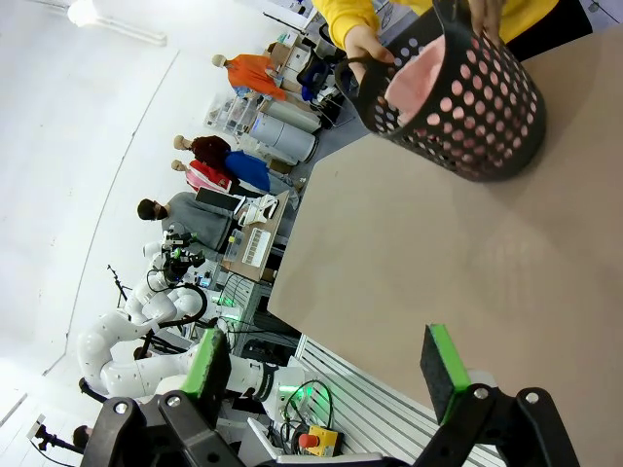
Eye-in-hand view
**Question:** depth from camera for pixel (380,320)
I need it in feet. Digits only.
**Answer:** 2.1

**Question:** I need to know which is nearer the camera, pixel (156,173) or pixel (555,114).
**Answer:** pixel (555,114)

**Question:** Pixel (380,320) to pixel (541,83), how far in feet? Digits only.
**Answer:** 1.7

